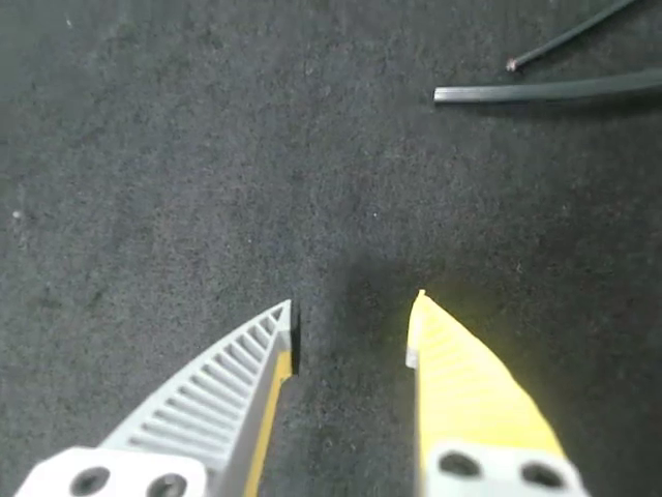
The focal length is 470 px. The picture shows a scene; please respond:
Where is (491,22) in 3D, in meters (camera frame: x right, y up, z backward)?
(0.051, 0.066, -0.141)

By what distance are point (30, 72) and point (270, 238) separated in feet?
0.305

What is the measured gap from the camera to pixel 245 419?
0.288 feet

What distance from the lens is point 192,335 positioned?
0.492 ft

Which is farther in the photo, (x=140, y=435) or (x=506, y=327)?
(x=506, y=327)

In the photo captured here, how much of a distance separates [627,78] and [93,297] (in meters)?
0.177

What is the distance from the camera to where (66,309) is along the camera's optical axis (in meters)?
0.152

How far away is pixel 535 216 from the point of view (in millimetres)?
143

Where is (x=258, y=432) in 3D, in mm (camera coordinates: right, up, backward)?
(-12, -38, -94)

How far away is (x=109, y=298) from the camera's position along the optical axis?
15.1cm

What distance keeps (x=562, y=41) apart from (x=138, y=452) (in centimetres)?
15.1

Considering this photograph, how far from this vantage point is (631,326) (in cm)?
14.3

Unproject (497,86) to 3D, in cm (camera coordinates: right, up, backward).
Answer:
(5.3, 4.7, -14.1)

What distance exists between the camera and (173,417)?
0.086 m

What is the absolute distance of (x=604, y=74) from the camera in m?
0.140

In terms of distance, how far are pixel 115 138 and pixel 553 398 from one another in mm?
158

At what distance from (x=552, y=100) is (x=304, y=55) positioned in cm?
7.6

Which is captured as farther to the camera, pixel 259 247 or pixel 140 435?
pixel 259 247

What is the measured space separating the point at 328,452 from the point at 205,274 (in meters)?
0.068

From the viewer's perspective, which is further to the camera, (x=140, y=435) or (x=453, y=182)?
(x=453, y=182)

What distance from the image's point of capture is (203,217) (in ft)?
0.487
